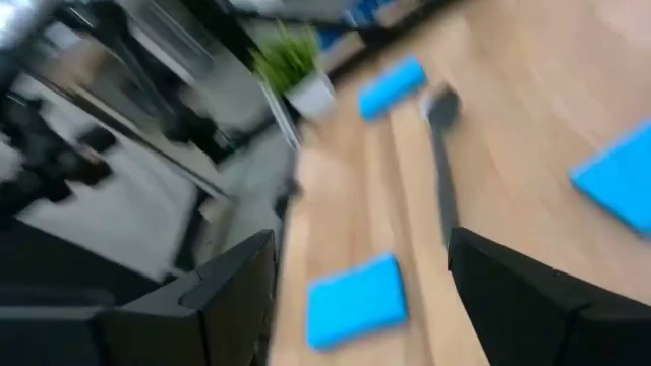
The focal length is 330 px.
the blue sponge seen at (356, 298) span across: 6.3 centimetres
